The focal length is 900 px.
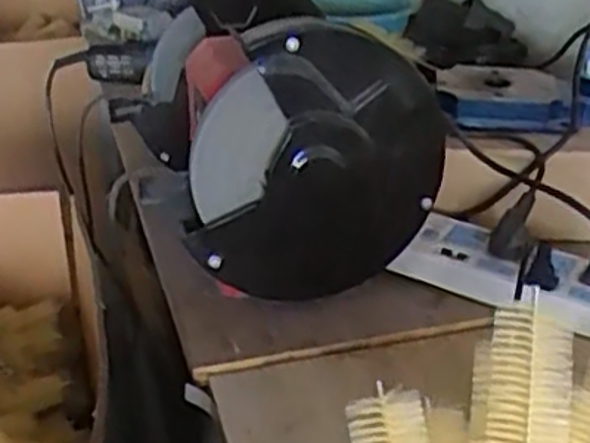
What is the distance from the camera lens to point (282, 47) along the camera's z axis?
0.682 m

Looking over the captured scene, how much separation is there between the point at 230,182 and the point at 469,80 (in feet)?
1.157

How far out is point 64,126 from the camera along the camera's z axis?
149.9 cm

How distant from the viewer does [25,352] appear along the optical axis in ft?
3.697

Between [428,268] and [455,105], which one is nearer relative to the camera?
[428,268]

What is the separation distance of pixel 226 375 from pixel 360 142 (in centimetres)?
21.2

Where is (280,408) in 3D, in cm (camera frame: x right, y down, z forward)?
(-1.0, 13.7, 65.6)

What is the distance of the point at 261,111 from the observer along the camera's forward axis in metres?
0.707

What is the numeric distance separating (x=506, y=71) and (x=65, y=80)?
0.784m

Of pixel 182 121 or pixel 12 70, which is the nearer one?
pixel 182 121

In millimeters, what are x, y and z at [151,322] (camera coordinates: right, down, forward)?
(-270, 190, 1699)

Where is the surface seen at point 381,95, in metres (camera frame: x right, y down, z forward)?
(0.068, -0.100, 0.709)

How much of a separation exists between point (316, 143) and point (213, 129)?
0.085 m

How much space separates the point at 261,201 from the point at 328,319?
0.120m

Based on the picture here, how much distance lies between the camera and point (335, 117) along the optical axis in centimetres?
70.2

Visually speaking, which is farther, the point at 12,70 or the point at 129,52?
the point at 12,70

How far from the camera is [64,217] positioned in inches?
45.56

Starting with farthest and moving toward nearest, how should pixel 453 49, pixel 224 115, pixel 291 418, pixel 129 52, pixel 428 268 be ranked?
pixel 129 52 > pixel 453 49 > pixel 428 268 > pixel 224 115 > pixel 291 418

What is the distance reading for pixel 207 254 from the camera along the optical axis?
2.362 ft

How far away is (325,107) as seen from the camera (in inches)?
27.55

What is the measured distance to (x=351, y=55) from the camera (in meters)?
0.694

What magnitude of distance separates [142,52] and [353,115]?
2.523 feet

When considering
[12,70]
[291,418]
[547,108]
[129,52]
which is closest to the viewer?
[291,418]
